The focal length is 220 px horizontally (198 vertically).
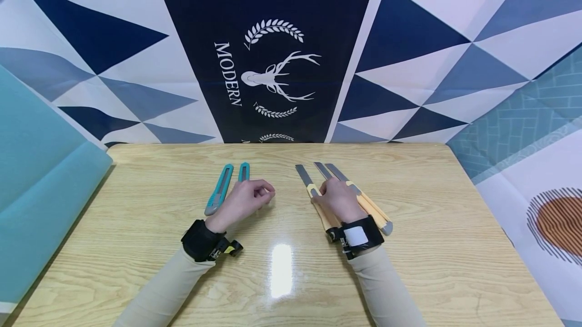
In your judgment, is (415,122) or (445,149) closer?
(415,122)

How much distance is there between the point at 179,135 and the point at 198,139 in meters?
0.051

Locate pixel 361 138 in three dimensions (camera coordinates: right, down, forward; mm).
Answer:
(223, -78, 615)

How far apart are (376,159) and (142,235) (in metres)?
0.611

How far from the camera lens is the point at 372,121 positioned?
0.544 m

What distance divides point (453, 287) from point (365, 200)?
0.231 metres

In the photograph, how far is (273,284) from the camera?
1.357 ft

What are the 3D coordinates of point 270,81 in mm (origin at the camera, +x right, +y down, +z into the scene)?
(-27, -190, 446)

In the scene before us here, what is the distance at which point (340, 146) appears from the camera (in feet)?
2.086

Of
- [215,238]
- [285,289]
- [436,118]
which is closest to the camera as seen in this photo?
[215,238]

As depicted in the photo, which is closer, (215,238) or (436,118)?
(215,238)

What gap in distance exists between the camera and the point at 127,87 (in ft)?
1.485

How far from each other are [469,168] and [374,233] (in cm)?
42.9

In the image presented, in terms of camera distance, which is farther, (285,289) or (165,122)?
(165,122)

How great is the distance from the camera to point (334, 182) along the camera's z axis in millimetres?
444

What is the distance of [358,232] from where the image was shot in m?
0.360

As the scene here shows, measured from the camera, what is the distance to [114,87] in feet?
1.479

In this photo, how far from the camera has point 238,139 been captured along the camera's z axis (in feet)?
2.089

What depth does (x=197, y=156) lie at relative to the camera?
24.22 inches

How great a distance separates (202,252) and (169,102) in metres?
0.370

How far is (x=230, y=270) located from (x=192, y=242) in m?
0.126

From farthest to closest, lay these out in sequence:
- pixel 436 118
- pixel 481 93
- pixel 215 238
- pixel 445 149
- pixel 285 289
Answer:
pixel 445 149 → pixel 436 118 → pixel 481 93 → pixel 285 289 → pixel 215 238

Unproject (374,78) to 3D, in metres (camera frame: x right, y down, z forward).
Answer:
(0.183, -0.189, 0.432)
